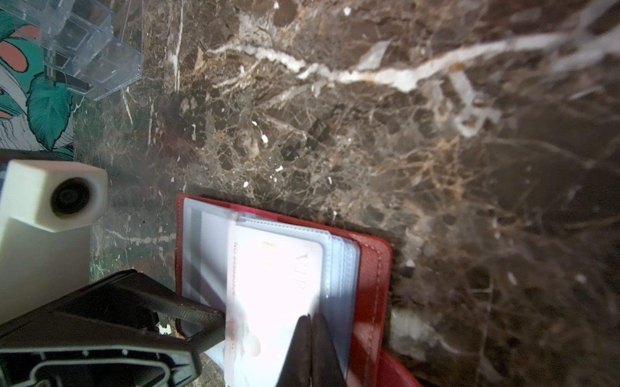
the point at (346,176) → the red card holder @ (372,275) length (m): 0.04
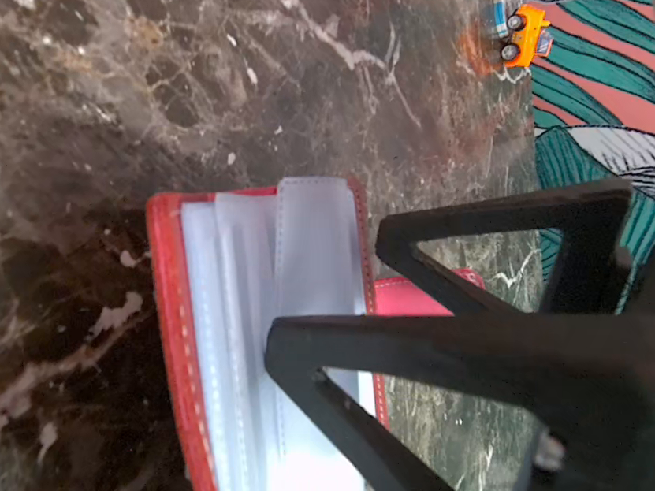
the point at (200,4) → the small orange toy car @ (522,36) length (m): 0.40
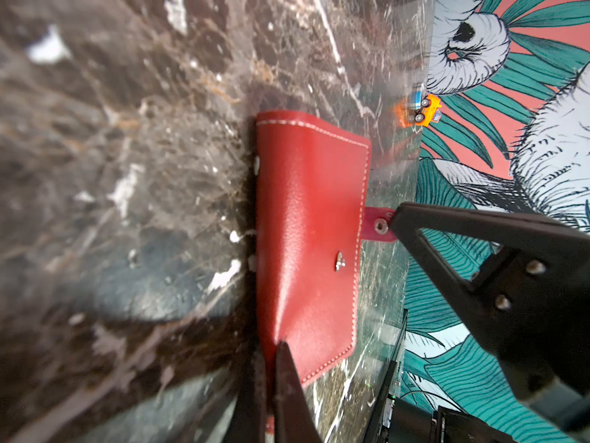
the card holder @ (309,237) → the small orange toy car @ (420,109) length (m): 0.43
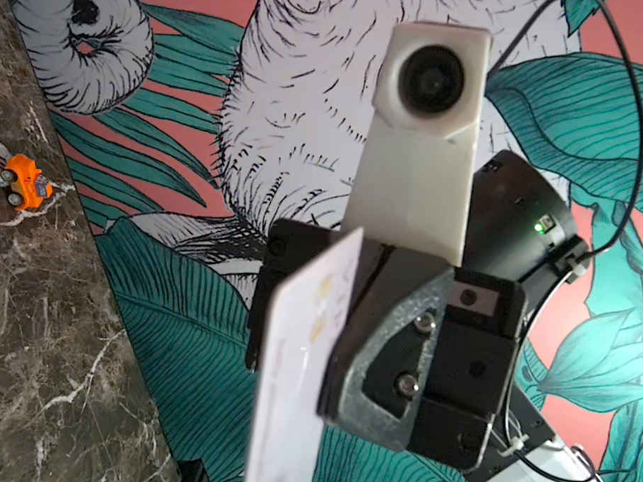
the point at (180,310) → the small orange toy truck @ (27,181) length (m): 0.29
